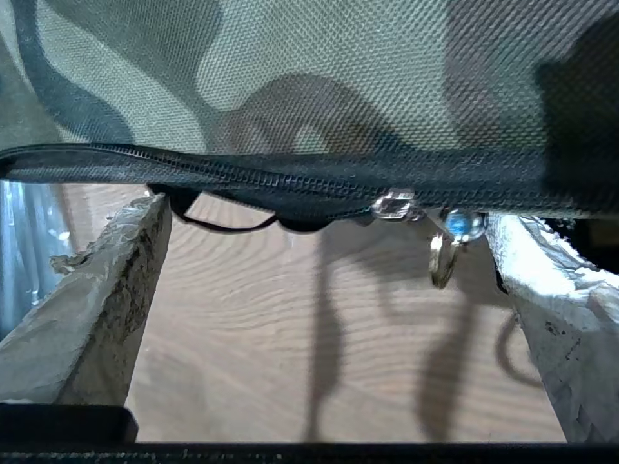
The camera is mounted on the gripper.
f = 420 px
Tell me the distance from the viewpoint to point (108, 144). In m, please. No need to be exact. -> About 0.13 m.
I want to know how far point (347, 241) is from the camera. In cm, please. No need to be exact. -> Approximately 29 cm.
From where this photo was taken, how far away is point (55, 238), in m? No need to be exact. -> Approximately 0.48 m.
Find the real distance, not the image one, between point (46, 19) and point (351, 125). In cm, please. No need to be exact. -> approx 11 cm
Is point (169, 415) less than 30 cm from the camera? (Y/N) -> N
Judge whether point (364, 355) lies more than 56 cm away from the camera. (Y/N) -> N
